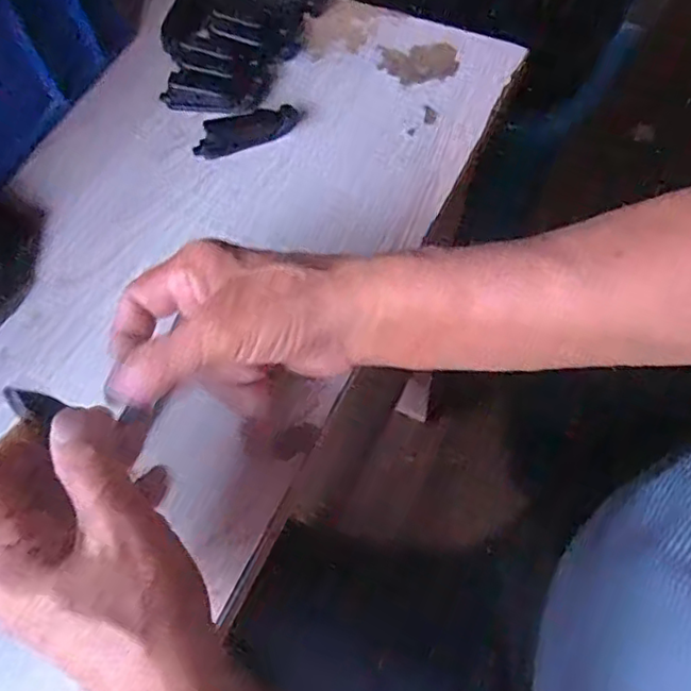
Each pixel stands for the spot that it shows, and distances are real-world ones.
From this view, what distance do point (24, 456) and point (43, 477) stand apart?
0.012 metres

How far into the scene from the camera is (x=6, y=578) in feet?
0.794

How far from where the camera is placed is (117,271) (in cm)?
43.1

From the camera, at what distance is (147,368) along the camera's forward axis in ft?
0.961

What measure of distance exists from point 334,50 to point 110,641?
43.3cm

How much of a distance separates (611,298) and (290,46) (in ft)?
1.128

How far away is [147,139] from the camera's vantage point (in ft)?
1.544

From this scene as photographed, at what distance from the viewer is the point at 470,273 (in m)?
0.294

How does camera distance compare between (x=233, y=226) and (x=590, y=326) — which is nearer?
(x=590, y=326)

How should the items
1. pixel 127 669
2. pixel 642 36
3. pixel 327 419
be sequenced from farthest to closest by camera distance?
pixel 642 36
pixel 327 419
pixel 127 669

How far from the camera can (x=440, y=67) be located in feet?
1.588

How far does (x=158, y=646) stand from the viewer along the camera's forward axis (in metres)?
0.238

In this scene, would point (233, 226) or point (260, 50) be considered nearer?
point (233, 226)

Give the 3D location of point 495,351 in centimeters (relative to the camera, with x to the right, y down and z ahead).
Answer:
(7.1, 0.3, 31.1)

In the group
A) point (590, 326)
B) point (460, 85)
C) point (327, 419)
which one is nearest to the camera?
point (590, 326)

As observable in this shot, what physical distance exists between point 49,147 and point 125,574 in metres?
0.347

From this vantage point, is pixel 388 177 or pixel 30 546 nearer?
pixel 30 546

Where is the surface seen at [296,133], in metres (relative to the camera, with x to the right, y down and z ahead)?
(-0.036, -0.153, 0.463)

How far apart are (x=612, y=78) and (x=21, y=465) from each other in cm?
89.7

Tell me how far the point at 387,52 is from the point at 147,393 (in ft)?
1.119

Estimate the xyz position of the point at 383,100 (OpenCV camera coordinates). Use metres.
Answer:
(0.028, -0.181, 0.473)

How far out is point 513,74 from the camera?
47.3 cm

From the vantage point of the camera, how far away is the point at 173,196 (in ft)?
1.483
